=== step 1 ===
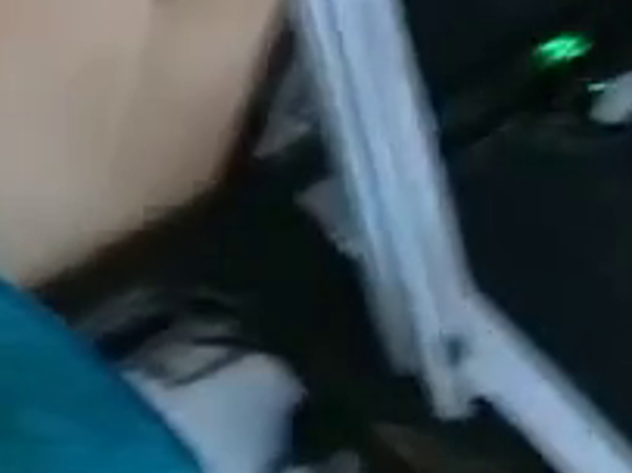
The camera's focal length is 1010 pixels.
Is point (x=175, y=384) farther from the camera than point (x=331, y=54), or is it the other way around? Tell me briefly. Between point (x=331, y=54) and point (x=175, y=384), the one that lies farther from the camera is point (x=175, y=384).
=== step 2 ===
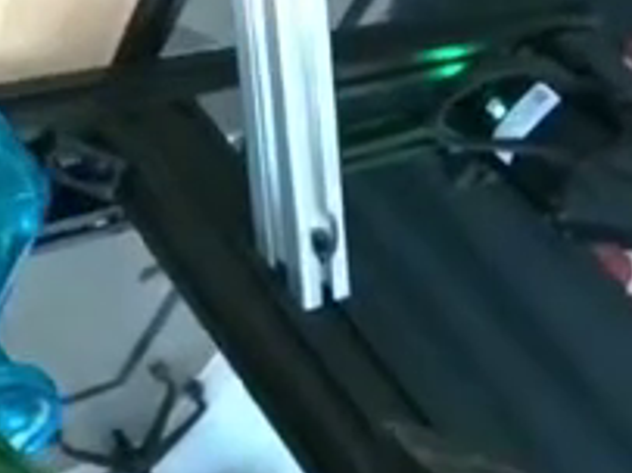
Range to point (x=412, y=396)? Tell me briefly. The range from the camera to point (x=412, y=396) is 30.7 centimetres.
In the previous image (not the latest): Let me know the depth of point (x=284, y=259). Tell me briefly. Point (x=284, y=259) appears at a camera distance of 34.7 centimetres.
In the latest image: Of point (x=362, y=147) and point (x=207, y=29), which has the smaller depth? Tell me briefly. Comparing how far point (x=362, y=147) and point (x=207, y=29) are from the camera, the nearer is point (x=207, y=29).
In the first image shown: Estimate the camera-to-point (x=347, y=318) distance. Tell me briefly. The z-distance from the camera to point (x=347, y=318) is 34.0 centimetres.
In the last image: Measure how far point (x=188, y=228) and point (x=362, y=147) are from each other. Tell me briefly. The segment joining point (x=188, y=228) and point (x=362, y=147) has a length of 17.4 centimetres.
